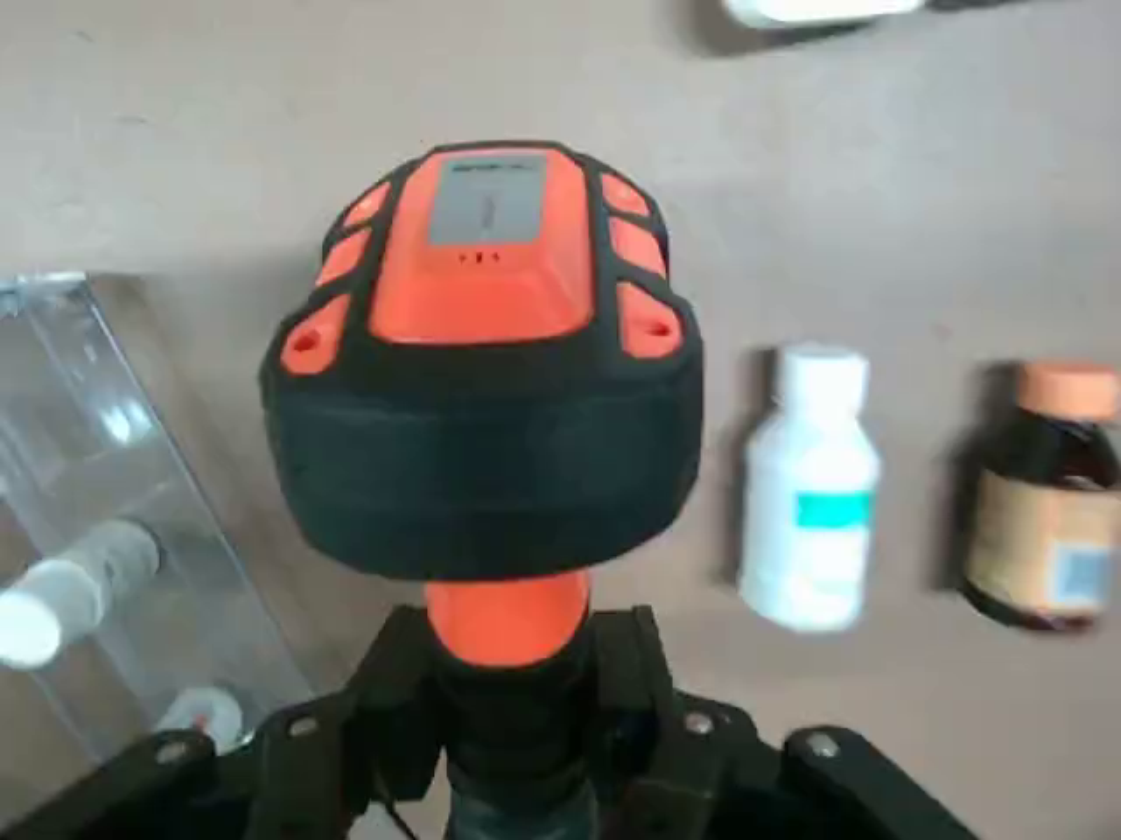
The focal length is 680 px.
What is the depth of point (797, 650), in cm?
30.1
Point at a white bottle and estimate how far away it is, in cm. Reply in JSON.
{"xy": [804, 490], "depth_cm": 23.6}
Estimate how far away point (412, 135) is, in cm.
23.6
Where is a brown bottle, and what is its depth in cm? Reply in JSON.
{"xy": [1044, 497], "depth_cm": 24.2}
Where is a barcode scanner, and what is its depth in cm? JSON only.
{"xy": [484, 349], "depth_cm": 8.0}
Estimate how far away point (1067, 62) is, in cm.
23.3
